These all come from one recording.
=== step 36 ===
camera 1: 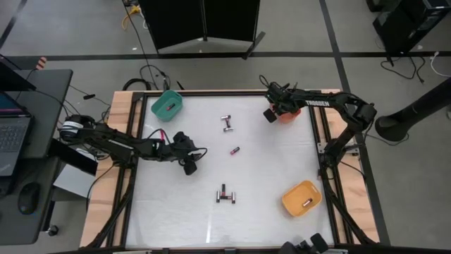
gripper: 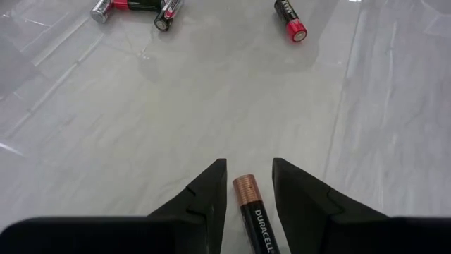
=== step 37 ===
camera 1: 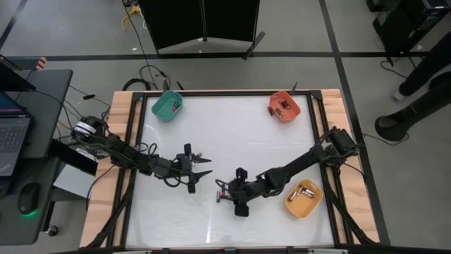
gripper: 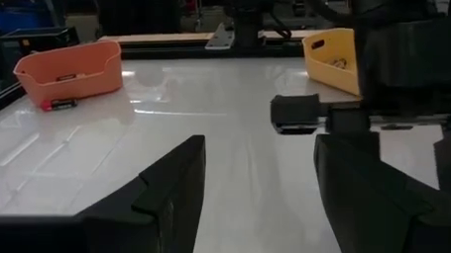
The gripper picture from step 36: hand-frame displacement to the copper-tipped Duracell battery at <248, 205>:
right 2 mm, down 30 mm, forward 11 mm
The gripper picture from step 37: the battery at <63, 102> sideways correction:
left 258 mm
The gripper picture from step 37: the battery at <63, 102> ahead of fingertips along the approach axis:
345 mm
